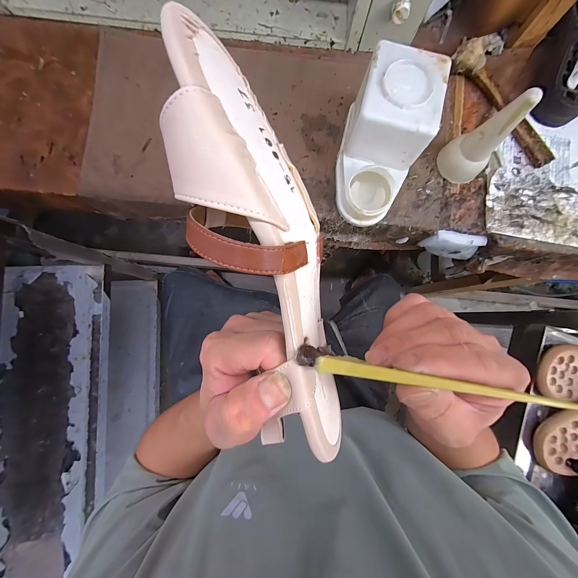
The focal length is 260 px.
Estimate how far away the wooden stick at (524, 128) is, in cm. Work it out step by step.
Opposite edges: (476, 71), (546, 164)
Physical size ~ 19.1 cm
Size in the image = sqrt((546 - 476)**2 + (164 - 71)**2) = 116 px
Depth = focal length * physical size / size in the image = 260 * 19.1 / 116 = 42.8 cm
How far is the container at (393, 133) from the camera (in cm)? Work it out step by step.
Opposite edges: (411, 46), (365, 226)
Physical size ~ 26.6 cm
Size in the image = sqrt((411 - 365)**2 + (226 - 46)**2) = 186 px
Depth = focal length * physical size / size in the image = 260 * 26.6 / 186 = 37.2 cm
